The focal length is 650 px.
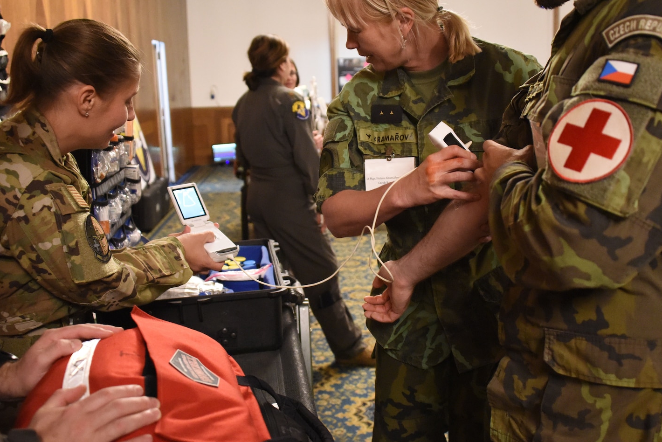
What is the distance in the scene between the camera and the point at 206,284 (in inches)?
73.7

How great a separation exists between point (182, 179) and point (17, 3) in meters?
6.54

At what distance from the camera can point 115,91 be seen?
1.50m

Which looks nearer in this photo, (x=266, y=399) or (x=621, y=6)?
(x=621, y=6)

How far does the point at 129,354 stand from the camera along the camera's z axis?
3.42 ft

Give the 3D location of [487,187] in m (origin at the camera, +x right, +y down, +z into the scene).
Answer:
(0.29, -0.06, 1.21)

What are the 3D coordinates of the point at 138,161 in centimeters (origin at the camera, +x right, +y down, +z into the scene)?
(-133, -41, 463)

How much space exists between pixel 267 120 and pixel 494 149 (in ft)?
8.86

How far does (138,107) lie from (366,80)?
5.68 meters

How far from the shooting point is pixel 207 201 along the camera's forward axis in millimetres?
8054

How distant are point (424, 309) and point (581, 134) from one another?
31.4 inches

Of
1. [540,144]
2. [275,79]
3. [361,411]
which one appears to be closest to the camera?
[540,144]

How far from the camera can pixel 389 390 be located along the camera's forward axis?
1.62 metres

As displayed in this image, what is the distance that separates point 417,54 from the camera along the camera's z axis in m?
1.57

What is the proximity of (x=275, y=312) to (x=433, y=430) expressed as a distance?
527 millimetres

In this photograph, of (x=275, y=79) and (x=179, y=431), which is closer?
(x=179, y=431)

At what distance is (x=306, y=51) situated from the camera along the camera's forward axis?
455 inches

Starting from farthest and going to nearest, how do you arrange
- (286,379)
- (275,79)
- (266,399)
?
(275,79)
(286,379)
(266,399)

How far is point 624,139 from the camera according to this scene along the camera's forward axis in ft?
2.69

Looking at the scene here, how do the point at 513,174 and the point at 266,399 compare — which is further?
the point at 266,399

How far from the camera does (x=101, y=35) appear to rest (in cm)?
148

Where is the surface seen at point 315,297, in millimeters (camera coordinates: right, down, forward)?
(-73, 382, 3262)

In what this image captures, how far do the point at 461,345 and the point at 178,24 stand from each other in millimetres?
9725
